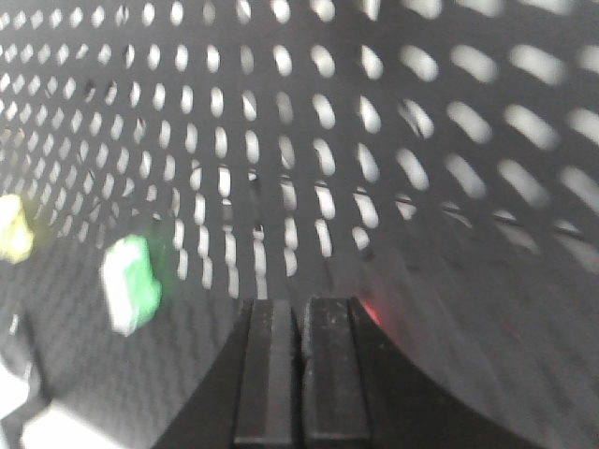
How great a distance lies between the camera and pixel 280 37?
0.161 metres

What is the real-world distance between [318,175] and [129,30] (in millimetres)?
105

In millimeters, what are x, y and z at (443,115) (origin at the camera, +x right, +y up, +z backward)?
(44, 29, -142)

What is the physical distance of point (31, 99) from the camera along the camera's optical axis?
0.255 m

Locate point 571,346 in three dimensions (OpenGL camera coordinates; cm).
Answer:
(8.5, -4.3, -14.5)

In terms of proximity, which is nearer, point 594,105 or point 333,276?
point 594,105

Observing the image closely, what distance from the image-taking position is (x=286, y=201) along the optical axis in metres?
0.181

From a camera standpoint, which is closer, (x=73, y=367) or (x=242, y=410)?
(x=242, y=410)

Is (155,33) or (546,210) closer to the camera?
(546,210)

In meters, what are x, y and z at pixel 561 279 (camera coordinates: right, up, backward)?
(0.079, -0.021, -0.140)

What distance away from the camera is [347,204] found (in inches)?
6.62

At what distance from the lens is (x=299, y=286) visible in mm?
191

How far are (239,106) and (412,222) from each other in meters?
0.079

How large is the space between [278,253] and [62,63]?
0.479ft

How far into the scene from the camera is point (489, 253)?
5.86 inches

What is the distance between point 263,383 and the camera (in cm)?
7.9

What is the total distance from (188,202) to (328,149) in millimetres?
79

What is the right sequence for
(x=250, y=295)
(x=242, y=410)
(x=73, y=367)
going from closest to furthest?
(x=242, y=410)
(x=250, y=295)
(x=73, y=367)

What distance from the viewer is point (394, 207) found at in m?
0.159

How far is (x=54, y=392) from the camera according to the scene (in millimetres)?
375

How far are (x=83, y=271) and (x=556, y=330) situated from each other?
251mm

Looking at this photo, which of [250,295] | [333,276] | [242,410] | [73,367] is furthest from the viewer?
[73,367]
